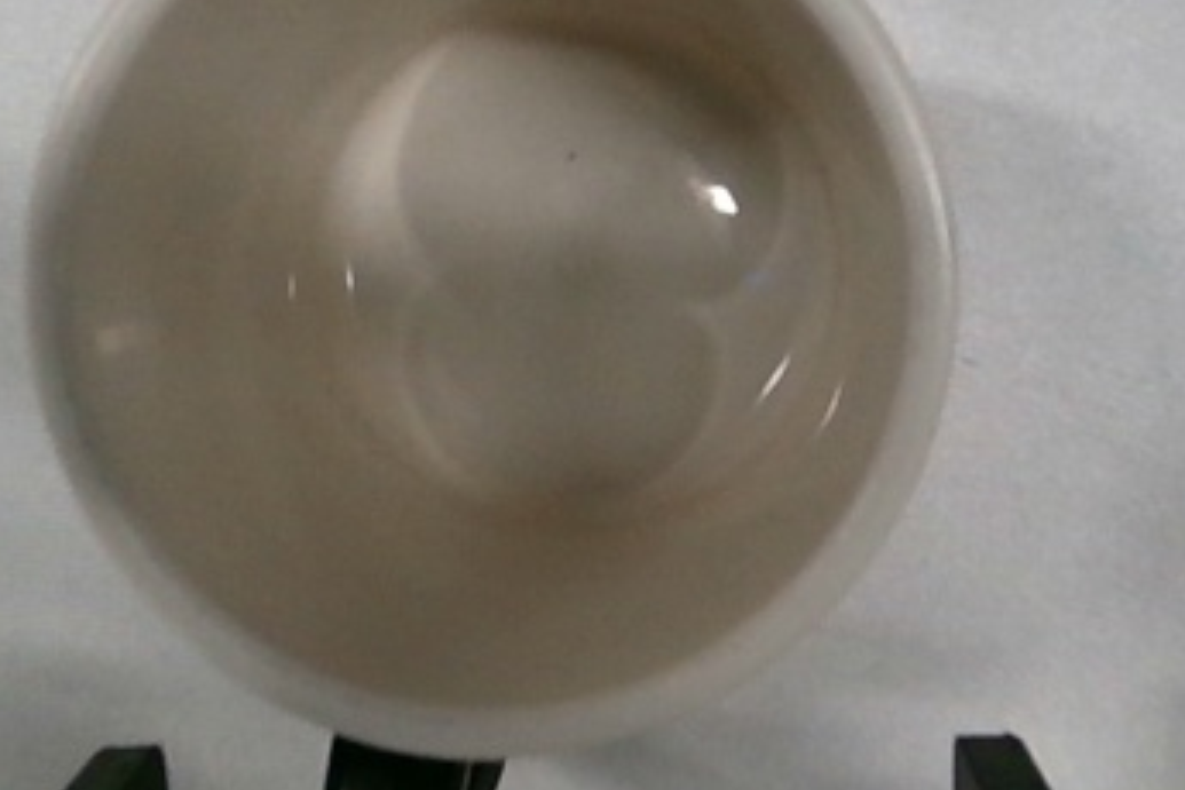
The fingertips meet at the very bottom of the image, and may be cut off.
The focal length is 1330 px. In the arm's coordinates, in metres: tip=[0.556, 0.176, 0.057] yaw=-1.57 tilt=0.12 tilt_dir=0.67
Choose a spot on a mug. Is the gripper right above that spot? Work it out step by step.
Mug: at (489, 310)
Spot straight below the gripper: (606, 640)
Gap right in the image ≈ -0.018 m
Gap up in the image ≈ 0.053 m
Image right, in the arm's axes = (cos(yaw), sin(yaw)) = (cos(-1.57), sin(-1.57)) = (0.001, -1.000)
Image up, in the arm's axes = (-sin(yaw), cos(yaw)) = (1.000, 0.001)
Move = gap right × image right + gap up × image up = -0.018 × (0.001, -1.000) + 0.053 × (1.000, 0.001) = (0.053, 0.018) m
New position = tip + move = (0.556, 0.176) + (0.053, 0.018) = (0.609, 0.194) m
Length of the move = √(0.053² + 0.018²) = 0.056 m
Lined up (within 0.02 m)? 0.056 ≥ 0.02, so no
